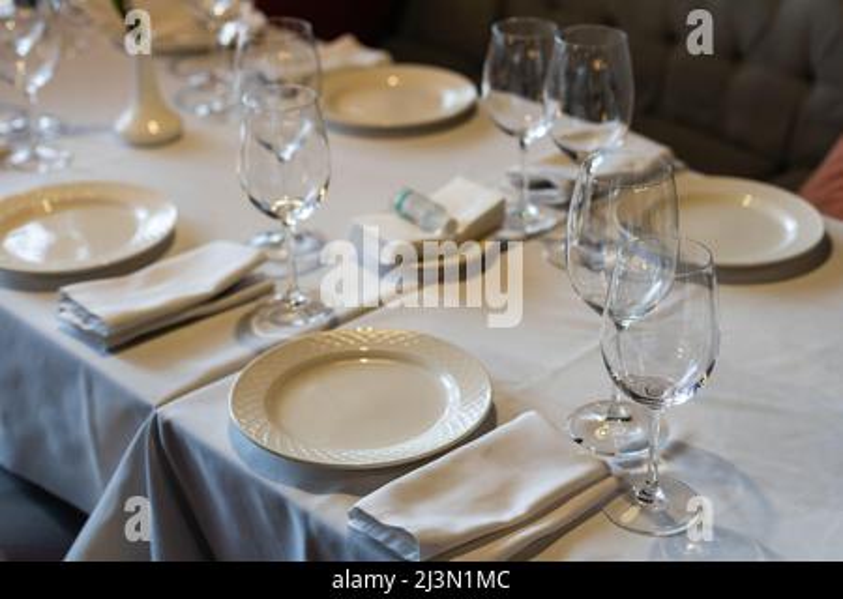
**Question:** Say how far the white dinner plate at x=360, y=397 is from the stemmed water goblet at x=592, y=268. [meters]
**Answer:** 0.21 meters

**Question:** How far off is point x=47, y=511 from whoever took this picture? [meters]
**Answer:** 1.72 meters

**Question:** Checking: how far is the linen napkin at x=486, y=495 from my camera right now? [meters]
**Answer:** 1.34 meters

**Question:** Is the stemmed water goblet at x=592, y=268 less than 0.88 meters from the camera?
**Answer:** No

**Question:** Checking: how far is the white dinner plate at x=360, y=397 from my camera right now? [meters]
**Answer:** 1.49 meters

